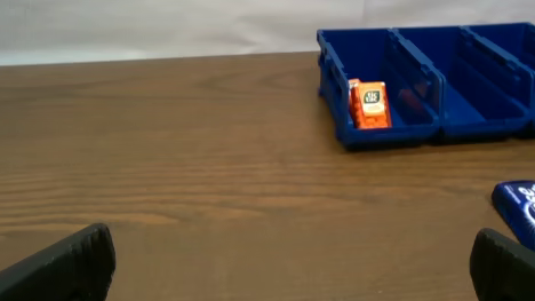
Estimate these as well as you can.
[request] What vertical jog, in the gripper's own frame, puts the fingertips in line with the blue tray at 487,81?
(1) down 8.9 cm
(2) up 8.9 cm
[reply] 1
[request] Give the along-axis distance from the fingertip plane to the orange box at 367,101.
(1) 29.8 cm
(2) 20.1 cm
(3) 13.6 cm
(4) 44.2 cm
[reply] 1
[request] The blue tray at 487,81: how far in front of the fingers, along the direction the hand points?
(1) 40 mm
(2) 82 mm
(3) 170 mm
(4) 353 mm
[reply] 4
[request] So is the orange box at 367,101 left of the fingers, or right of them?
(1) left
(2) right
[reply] 2
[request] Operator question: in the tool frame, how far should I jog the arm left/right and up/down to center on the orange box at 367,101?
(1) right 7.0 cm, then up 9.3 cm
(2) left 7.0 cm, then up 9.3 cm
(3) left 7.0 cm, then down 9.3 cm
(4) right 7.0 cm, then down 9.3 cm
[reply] 4
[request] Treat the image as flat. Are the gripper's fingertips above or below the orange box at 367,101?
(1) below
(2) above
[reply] 1
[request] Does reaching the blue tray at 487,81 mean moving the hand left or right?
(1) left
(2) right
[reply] 2
